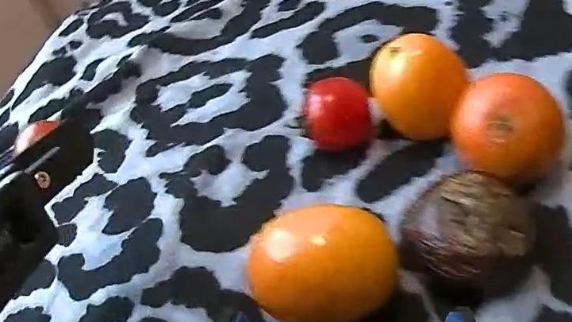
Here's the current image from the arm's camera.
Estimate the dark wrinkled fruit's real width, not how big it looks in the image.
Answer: 4.1 cm
